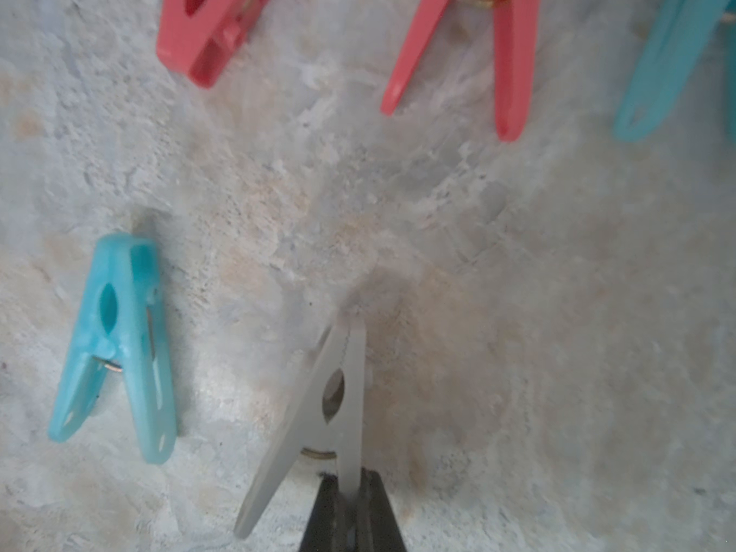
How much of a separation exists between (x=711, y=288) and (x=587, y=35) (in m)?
0.064

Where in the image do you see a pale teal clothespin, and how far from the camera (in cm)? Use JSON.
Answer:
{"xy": [119, 351], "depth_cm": 8.5}

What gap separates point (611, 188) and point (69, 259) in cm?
13.8

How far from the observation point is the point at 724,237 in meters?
0.092

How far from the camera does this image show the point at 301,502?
0.351 ft

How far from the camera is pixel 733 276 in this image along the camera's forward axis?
93 millimetres

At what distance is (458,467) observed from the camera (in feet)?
0.342

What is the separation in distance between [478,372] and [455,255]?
0.030m

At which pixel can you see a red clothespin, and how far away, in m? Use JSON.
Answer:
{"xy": [227, 2], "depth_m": 0.070}

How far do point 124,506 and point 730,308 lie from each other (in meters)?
0.175

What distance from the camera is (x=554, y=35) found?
0.273 ft

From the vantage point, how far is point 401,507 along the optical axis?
0.351 ft

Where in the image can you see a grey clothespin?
(321, 401)

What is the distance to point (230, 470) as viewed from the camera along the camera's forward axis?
0.105 meters

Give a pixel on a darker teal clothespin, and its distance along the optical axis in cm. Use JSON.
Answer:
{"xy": [734, 46], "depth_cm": 8.2}

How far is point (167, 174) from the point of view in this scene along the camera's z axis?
0.292 feet

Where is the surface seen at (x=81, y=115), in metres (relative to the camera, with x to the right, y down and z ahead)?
(-0.071, -0.037, 0.086)

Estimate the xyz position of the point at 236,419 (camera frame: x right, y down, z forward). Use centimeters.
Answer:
(-3.8, 3.8, 10.2)
